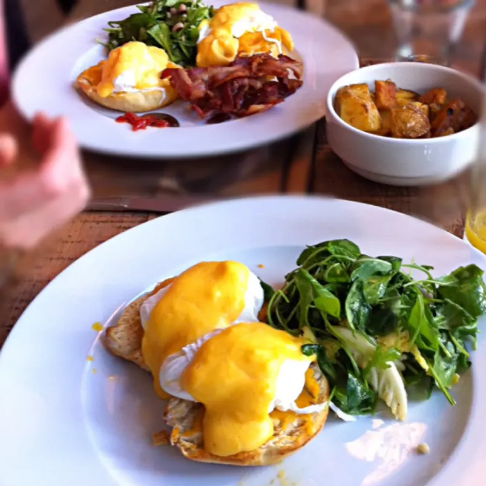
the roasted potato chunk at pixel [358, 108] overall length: 0.034m
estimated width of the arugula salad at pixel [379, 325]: 0.127m
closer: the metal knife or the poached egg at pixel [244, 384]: The poached egg
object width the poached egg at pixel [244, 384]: 0.062m
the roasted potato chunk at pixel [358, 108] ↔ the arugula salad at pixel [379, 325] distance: 0.132m
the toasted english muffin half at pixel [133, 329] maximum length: 0.103m
